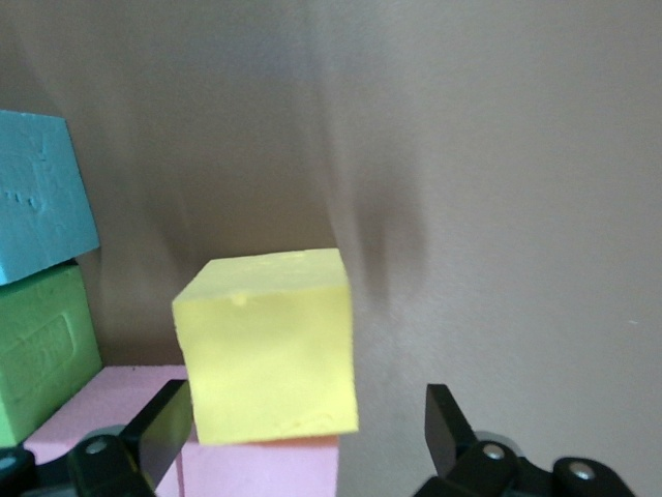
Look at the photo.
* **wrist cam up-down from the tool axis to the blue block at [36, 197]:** up 8.5 centimetres
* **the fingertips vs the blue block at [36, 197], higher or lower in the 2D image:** lower
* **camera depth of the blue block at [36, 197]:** 15.9 centimetres
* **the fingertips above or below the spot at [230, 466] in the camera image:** above
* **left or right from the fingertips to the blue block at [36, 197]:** left
